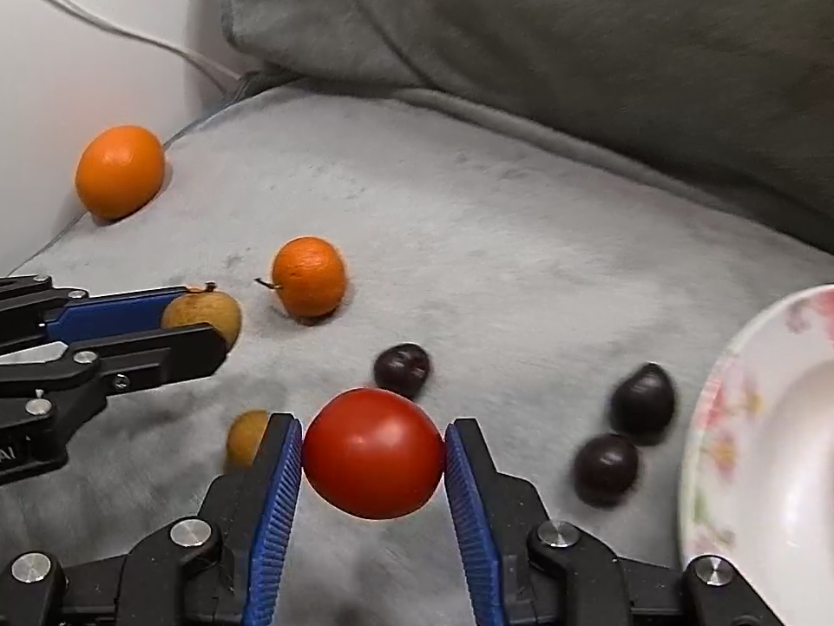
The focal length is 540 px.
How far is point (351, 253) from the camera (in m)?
0.274
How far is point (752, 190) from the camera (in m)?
0.220
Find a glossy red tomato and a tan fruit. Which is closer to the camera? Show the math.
Glossy red tomato: pixel (371, 455), depth ≈ 11.0 cm
Tan fruit: pixel (201, 306), depth ≈ 18.1 cm
Compare the depths: 11.0 < 18.1
Closer: glossy red tomato
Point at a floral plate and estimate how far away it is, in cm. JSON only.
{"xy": [780, 510], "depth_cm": 13.0}
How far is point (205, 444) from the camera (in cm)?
21.5
